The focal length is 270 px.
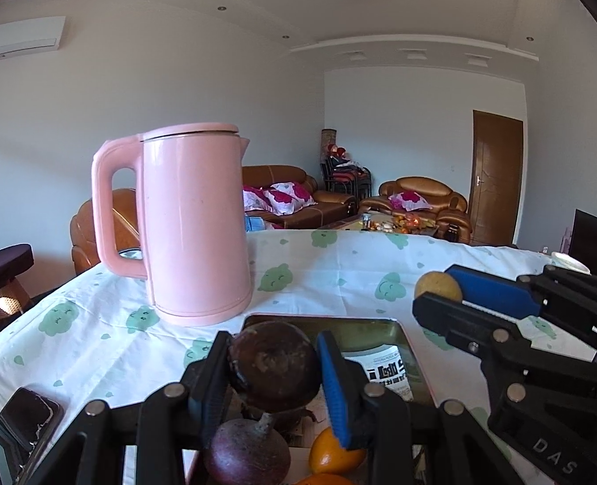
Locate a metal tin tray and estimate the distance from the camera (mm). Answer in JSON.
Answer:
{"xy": [352, 327], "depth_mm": 246}

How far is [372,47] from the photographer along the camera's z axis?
316.7cm

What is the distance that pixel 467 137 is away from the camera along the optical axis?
3411 millimetres

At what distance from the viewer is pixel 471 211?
366.5 cm

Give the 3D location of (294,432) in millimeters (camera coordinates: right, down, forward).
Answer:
(0, 139, 165)

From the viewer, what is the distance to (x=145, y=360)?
0.22 meters

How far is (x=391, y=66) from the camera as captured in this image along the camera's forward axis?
371.2 cm

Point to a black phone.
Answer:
[12, 441]

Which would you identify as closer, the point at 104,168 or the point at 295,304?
the point at 104,168

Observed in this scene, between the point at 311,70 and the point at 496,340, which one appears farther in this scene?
the point at 311,70

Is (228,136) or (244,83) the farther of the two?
(244,83)

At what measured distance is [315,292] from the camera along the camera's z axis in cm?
38.0

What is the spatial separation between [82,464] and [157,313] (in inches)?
12.19

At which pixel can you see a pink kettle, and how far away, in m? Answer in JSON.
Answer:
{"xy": [193, 229], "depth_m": 0.277}

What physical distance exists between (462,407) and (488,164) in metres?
4.61

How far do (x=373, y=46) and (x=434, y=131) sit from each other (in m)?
1.60

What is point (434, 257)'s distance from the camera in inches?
17.26

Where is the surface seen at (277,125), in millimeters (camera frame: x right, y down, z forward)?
(-268, -1669, 3580)

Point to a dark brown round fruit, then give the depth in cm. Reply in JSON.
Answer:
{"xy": [273, 366], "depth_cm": 9.2}

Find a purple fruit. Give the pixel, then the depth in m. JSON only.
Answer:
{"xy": [247, 454], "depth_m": 0.107}

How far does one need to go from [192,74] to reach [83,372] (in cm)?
301.4

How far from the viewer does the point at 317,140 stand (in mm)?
4484
